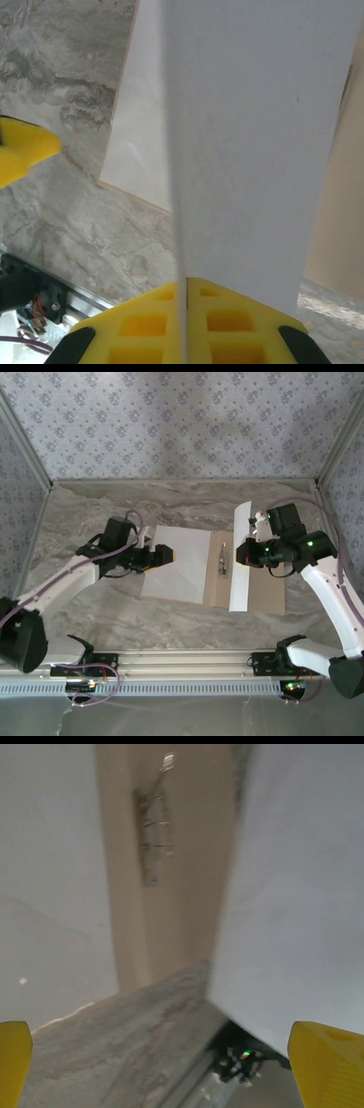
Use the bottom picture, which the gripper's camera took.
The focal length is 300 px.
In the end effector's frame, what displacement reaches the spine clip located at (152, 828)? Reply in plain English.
0.7 centimetres left, 2.8 centimetres up and 27.5 centimetres forward in the hand's frame.

